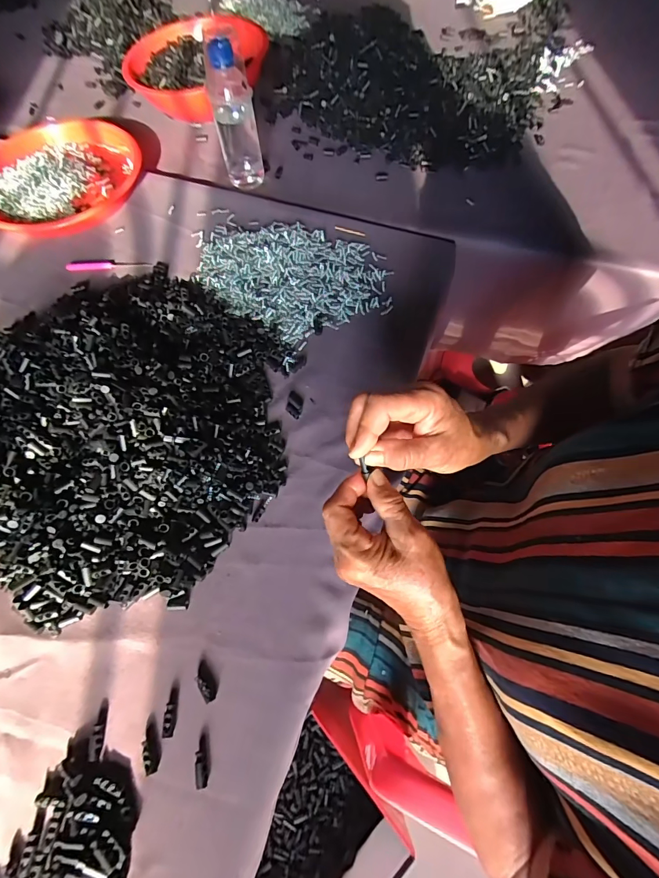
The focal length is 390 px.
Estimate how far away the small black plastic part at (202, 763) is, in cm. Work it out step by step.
Edges: (203, 731), (202, 789)
True size ≈ 4.7 cm
Size in pixels = √((203 − 202)² + (789 − 731)²) = 58 px
Depth = focal length × true size / size in pixels = 390 × 4.7 / 58 = 31.6 cm
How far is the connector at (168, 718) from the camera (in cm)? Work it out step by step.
Edges: (172, 703), (167, 738)
True size ≈ 3.0 cm
Size in pixels = √((172 − 167)² + (738 − 703)²) = 35 px
Depth = focal length × true size / size in pixels = 390 × 3.0 / 35 = 33.4 cm
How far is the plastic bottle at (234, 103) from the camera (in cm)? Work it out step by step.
Edges: (216, 36), (252, 188)
True size ≈ 22.1 cm
Size in pixels = √((252 − 216)² + (188 − 36)²) = 156 px
Depth = focal length × true size / size in pixels = 390 × 22.1 / 156 = 55.2 cm
